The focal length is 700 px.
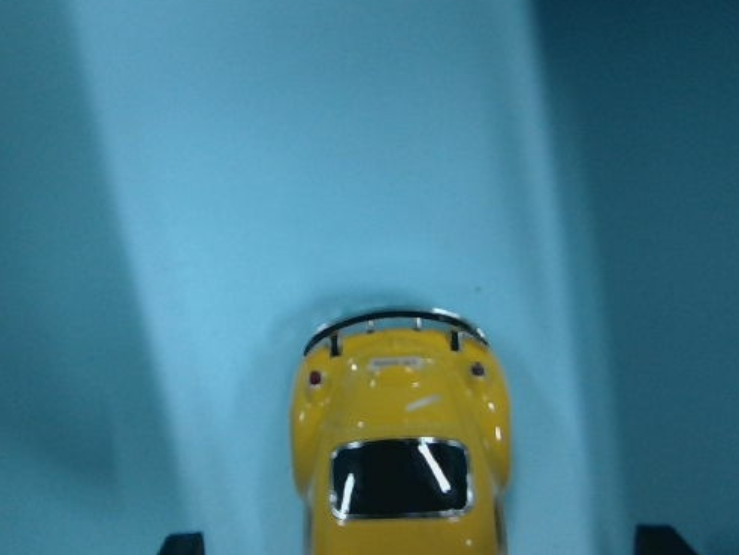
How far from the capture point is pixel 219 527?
17.3 centimetres

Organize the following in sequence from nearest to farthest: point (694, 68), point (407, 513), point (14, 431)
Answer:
point (407, 513) < point (694, 68) < point (14, 431)

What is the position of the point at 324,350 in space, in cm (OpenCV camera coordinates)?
(-1.0, 1.6, 15.3)

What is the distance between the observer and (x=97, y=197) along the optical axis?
16.0 cm

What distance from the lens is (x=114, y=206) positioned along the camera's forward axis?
0.160 meters

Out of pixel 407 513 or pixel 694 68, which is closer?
pixel 407 513

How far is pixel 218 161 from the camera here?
0.157 m

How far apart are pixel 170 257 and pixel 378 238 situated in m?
0.049

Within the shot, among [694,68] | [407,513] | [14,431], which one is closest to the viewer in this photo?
[407,513]

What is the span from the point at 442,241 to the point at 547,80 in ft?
0.135

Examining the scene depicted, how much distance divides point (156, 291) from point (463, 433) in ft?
0.258

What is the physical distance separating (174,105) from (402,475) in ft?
0.306

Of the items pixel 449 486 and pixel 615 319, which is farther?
pixel 615 319

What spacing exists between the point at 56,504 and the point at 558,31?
0.537 feet

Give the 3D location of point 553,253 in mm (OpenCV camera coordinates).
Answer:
(42, -5, 158)

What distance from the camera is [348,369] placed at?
0.146 meters

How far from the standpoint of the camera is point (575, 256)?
158 millimetres

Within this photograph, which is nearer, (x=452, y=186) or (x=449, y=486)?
(x=449, y=486)

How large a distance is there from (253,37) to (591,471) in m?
0.128

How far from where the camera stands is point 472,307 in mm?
161

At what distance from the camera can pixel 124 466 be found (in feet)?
0.565

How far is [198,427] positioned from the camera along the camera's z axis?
16.9 centimetres

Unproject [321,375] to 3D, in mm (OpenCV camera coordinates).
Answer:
(-10, 21, 149)
